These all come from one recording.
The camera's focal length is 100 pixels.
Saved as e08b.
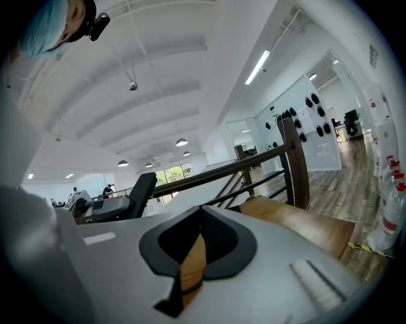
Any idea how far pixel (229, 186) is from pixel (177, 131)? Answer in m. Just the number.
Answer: 4.50
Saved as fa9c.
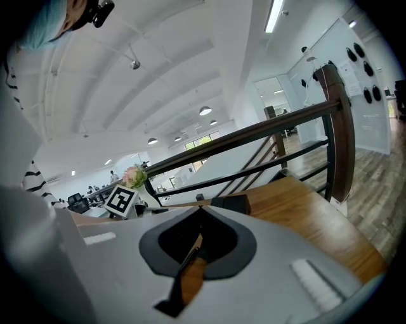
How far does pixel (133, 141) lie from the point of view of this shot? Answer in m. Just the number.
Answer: 5.02
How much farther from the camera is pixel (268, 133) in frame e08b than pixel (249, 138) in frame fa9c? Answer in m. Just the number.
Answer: 2.85
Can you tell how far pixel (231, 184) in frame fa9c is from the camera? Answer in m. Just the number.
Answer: 2.07
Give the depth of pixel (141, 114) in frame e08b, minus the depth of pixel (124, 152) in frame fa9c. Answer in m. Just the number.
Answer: -1.27
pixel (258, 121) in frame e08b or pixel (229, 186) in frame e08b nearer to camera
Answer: pixel (229, 186) in frame e08b
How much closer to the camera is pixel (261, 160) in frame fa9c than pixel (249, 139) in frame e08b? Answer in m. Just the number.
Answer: 2.77
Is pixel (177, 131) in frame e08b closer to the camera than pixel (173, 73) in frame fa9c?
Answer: No
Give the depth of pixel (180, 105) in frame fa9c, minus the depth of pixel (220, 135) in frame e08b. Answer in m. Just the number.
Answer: 0.92
